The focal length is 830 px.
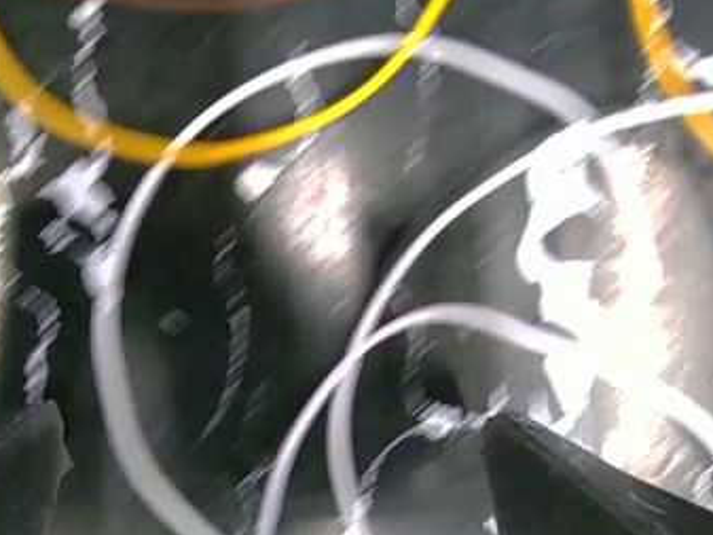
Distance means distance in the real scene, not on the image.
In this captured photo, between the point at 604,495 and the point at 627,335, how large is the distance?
6.5 cm

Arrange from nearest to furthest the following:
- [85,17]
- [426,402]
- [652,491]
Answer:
[652,491], [85,17], [426,402]

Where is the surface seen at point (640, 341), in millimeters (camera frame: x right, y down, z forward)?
(55, 15, 164)

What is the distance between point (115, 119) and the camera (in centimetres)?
14.1

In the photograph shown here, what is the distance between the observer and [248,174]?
0.15 meters

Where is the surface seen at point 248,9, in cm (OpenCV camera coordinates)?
(-1.9, -4.4, 14.3)

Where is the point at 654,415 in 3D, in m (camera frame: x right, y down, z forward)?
(0.059, 0.030, 0.167)

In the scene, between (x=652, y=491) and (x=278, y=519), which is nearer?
(x=652, y=491)

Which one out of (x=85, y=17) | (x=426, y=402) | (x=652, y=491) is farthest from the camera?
(x=426, y=402)

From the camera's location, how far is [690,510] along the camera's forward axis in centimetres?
10.2

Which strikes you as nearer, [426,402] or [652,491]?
[652,491]

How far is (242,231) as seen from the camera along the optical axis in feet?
0.48

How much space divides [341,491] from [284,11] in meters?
0.09

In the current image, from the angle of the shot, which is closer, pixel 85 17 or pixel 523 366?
pixel 85 17

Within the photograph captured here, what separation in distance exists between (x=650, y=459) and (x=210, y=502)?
8.8cm

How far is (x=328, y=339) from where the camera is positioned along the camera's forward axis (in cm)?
15.3

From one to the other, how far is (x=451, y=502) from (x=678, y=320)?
5.6 cm

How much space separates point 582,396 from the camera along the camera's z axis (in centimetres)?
16.4

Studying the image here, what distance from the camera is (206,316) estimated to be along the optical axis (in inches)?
5.84

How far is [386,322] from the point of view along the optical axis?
0.15m

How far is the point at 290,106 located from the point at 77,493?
8.1cm

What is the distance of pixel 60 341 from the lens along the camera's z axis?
0.14 meters

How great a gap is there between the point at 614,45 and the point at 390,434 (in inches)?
3.22
